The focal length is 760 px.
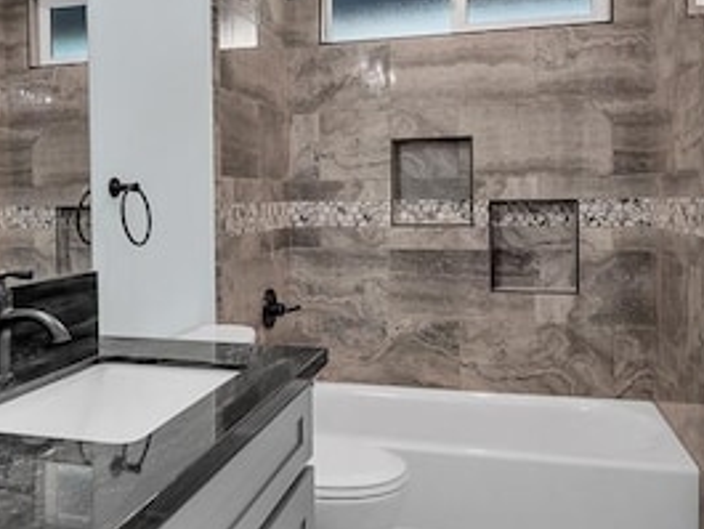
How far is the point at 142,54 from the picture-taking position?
217cm

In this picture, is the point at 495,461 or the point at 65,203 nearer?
the point at 65,203

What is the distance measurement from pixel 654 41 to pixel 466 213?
1.06m

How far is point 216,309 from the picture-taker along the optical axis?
2.80 meters

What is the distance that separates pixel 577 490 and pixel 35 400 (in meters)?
1.87

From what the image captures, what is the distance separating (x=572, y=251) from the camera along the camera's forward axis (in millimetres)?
3455

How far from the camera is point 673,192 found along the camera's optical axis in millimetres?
2964

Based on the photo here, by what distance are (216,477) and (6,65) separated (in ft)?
3.43

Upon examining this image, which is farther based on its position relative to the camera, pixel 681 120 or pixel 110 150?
pixel 681 120

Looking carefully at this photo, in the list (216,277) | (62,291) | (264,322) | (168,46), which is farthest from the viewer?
(264,322)

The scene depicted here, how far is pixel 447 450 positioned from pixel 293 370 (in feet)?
4.41

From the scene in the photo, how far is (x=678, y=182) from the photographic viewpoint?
2.88 meters

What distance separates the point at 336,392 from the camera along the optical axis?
3491mm

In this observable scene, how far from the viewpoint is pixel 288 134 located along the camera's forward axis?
144 inches

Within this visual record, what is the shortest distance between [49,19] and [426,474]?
1.94 meters

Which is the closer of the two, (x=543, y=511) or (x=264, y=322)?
(x=543, y=511)

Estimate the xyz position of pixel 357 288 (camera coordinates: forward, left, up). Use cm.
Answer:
(366, -2, -11)

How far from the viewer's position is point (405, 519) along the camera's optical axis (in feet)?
9.17

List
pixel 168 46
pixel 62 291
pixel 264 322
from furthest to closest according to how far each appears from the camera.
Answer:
1. pixel 264 322
2. pixel 168 46
3. pixel 62 291

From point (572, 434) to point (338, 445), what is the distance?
4.16 ft

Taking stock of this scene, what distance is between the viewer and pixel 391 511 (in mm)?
2161

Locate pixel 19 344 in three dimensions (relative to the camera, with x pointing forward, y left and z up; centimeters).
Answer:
(166, 74, -17)

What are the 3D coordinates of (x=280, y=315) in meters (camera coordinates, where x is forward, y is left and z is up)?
(3.42, 0.33, -0.22)
